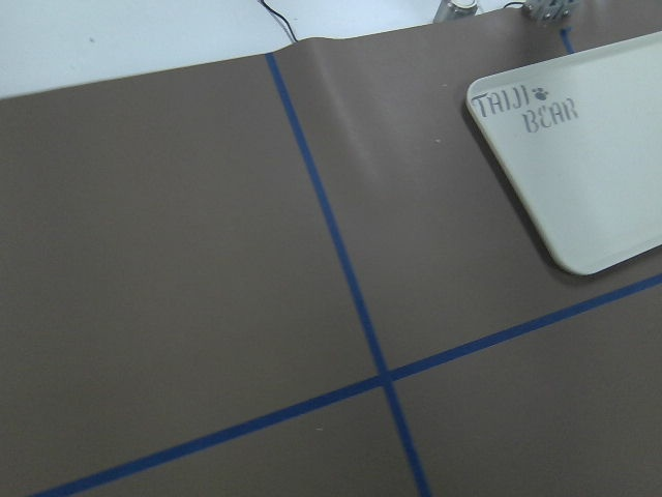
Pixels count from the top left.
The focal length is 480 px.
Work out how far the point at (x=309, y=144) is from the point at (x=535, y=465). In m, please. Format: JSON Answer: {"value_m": 0.389}
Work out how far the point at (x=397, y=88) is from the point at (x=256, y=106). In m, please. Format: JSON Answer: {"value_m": 0.171}
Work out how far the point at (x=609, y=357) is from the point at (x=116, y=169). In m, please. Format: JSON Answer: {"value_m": 0.538}
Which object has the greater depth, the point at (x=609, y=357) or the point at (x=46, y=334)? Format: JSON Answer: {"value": "point at (x=609, y=357)"}
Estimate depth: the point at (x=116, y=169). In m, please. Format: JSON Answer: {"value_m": 0.483}
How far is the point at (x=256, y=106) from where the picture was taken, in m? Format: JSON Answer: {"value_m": 0.536}
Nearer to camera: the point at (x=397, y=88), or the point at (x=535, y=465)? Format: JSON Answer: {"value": "point at (x=535, y=465)"}
